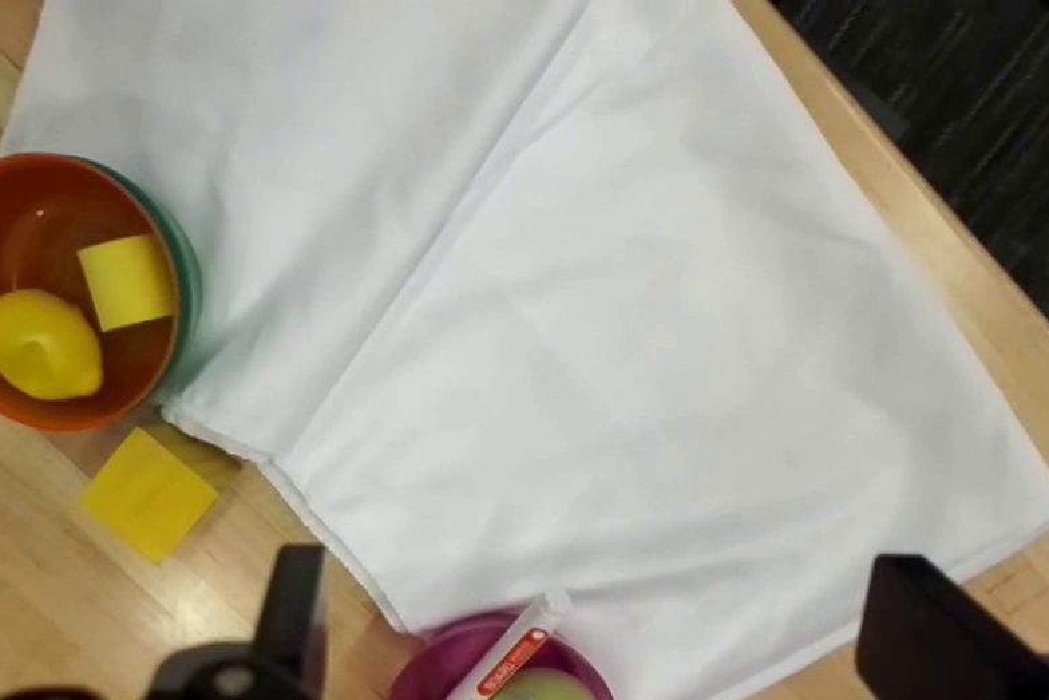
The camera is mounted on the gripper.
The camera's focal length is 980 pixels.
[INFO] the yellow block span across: 5.1 cm
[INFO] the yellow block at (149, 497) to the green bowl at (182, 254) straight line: 11.5 cm
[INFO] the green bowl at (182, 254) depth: 43.9 cm
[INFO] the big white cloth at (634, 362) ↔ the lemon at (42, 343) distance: 27.7 cm
